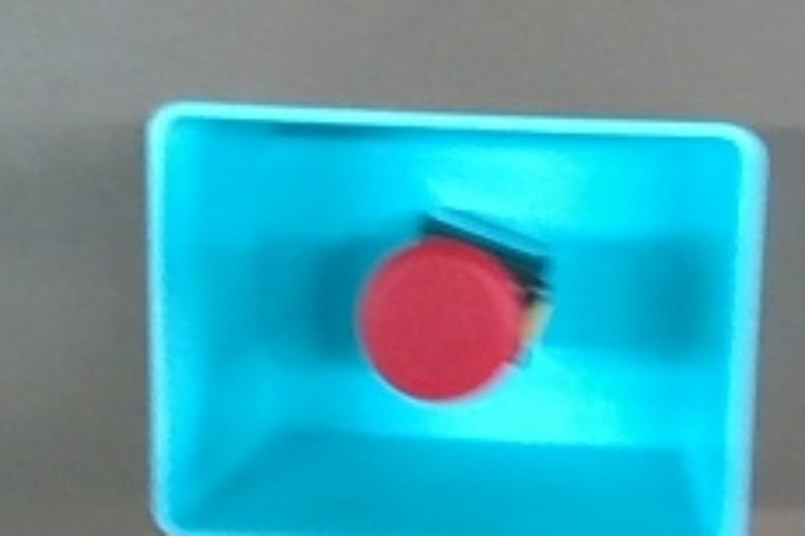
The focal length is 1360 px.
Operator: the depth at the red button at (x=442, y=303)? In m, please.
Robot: 0.313m
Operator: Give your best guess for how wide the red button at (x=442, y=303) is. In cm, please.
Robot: 3.8cm
